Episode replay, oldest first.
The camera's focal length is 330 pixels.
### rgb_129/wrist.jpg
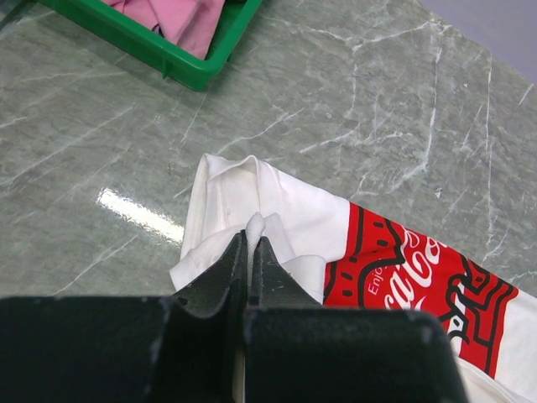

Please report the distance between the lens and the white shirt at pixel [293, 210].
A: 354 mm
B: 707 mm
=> A
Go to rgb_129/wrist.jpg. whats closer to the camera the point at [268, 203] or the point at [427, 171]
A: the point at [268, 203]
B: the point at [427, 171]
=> A
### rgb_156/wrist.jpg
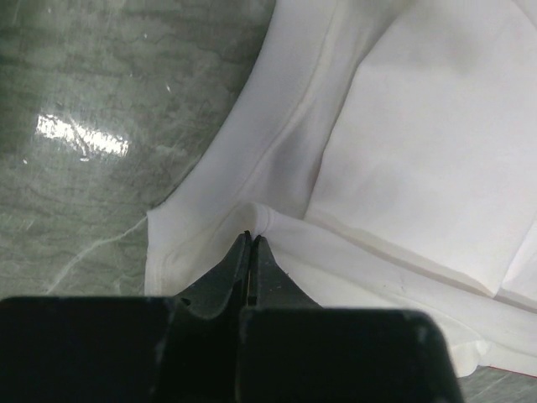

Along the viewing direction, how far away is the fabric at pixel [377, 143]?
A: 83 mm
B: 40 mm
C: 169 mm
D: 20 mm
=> C
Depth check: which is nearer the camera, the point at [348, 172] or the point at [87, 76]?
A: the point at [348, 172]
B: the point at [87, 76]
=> B
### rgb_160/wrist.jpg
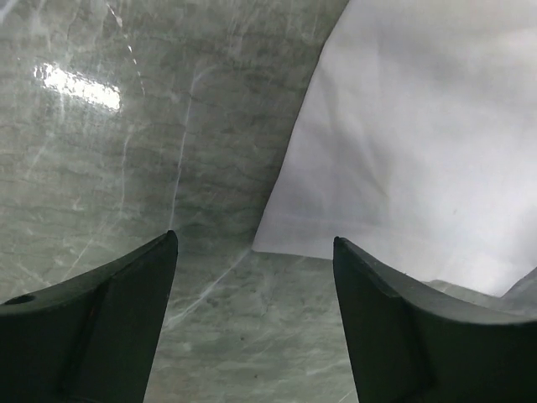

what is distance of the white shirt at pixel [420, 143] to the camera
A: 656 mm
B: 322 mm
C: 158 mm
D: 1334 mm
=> C
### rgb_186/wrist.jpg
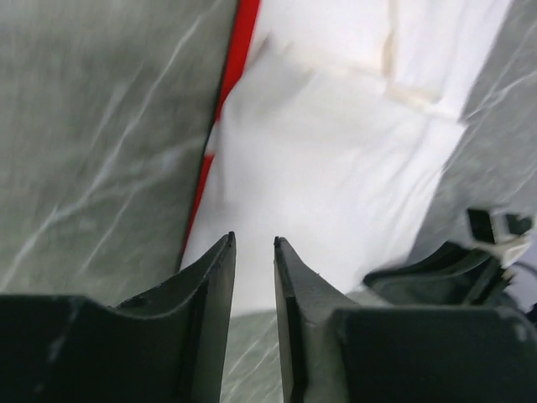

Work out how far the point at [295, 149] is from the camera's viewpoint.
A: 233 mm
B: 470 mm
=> A
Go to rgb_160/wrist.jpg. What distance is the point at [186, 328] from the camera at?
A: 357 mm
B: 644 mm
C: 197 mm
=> C
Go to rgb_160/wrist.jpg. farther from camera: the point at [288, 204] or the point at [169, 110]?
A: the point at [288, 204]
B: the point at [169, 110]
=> A
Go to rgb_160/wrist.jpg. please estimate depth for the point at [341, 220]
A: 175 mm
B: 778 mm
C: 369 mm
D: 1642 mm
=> A
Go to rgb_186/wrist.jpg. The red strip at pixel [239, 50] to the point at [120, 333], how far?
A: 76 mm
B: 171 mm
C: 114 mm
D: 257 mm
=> B
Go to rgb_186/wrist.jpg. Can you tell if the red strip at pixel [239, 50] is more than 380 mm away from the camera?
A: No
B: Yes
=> A
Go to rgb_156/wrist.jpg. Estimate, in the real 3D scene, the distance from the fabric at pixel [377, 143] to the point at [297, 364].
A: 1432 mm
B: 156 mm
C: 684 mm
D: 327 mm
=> B
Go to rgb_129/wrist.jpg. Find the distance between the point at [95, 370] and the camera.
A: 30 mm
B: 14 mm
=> A
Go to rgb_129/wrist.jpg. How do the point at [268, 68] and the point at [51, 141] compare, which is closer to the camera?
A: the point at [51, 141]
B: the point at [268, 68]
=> A
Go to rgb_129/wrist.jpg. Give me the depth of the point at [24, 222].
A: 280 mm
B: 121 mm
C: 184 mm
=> A
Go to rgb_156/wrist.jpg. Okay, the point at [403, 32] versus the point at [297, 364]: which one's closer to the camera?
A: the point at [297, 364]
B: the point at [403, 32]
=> A
